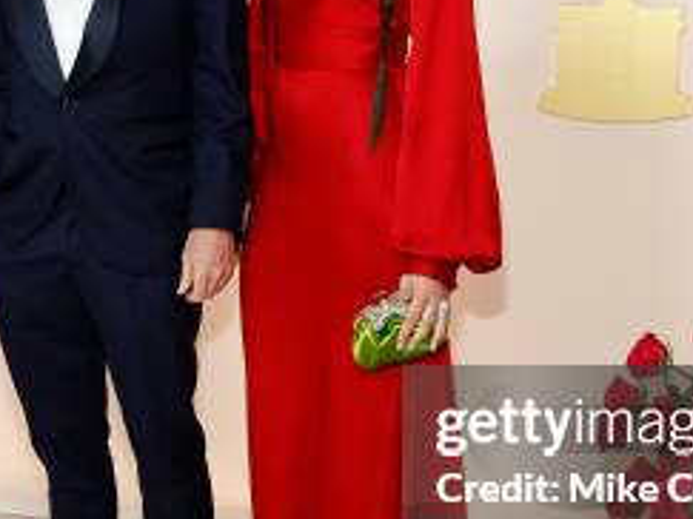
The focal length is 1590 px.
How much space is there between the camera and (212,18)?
2.47m

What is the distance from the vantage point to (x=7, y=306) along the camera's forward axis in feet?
8.61

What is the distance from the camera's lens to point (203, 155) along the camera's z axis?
2.48 m

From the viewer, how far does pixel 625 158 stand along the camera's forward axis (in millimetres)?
3346

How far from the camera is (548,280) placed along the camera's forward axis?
345cm

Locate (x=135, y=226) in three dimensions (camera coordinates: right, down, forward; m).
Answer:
(-0.34, -0.05, 2.51)

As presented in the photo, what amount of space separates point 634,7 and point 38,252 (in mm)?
1355

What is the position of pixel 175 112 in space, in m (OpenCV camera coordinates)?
(-0.27, -0.24, 2.53)

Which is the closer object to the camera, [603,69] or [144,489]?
[144,489]

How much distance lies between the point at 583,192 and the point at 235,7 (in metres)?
1.15

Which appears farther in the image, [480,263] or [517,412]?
[517,412]

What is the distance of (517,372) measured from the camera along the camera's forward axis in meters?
3.52

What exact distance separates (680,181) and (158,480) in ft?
4.34

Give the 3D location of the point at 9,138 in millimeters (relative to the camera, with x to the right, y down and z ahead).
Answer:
(-554, -200, 2582)

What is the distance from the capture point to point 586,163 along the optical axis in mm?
3370

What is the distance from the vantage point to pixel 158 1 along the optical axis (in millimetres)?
2465

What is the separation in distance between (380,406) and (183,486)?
40cm

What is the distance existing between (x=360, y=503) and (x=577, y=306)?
1048 millimetres

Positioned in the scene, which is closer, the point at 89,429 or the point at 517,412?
the point at 89,429

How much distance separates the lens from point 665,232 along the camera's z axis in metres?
3.37

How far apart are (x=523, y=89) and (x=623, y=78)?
219 millimetres
